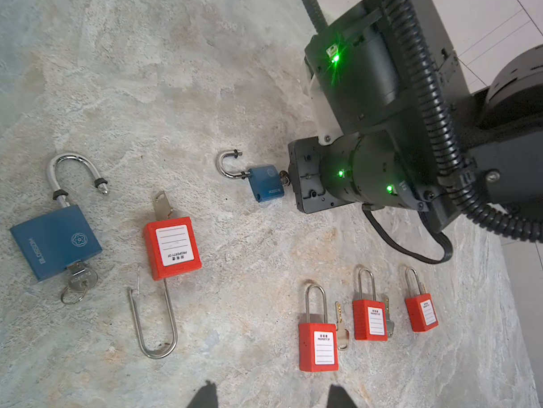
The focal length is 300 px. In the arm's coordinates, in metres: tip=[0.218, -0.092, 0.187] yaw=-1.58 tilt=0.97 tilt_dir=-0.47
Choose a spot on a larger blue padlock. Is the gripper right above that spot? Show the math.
Larger blue padlock: at (56, 241)
Going straight down, the gripper lands at: (138, 373)
Offset right in the picture ≈ -0.072 m
Offset up in the picture ≈ 0.084 m
Picture right, in the arm's axes = (cos(yaw), sin(yaw)) = (cos(-1.58), sin(-1.58)) = (-0.009, -1.000)
Picture up, in the arm's axes = (-sin(yaw), cos(yaw)) = (1.000, -0.009)
Move = offset right × picture right + offset up × picture up = -0.072 × (-0.009, -1.000) + 0.084 × (1.000, -0.009) = (0.085, 0.071) m
New position = tip + move = (0.218, -0.092) + (0.085, 0.071) = (0.303, -0.021) m
Length of the move = √(0.085² + 0.071²) = 0.111 m
Lined up (within 0.02 m)? 0.111 ≥ 0.02, so no
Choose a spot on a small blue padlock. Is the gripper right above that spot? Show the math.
Small blue padlock: at (264, 183)
Going straight down, the gripper lands at: (138, 373)
Offset right in the picture ≈ 0.104 m
Offset up in the picture ≈ 0.181 m
Picture right, in the arm's axes = (cos(yaw), sin(yaw)) = (cos(-1.58), sin(-1.58)) = (-0.009, -1.000)
Picture up, in the arm's axes = (-sin(yaw), cos(yaw)) = (1.000, -0.009)
Move = offset right × picture right + offset up × picture up = 0.104 × (-0.009, -1.000) + 0.181 × (1.000, -0.009) = (0.180, -0.106) m
New position = tip + move = (0.218, -0.092) + (0.180, -0.106) = (0.398, -0.198) m
Length of the move = √(0.180² + (-0.106)²) = 0.209 m
Lined up (within 0.02 m)? 0.209 ≥ 0.02, so no
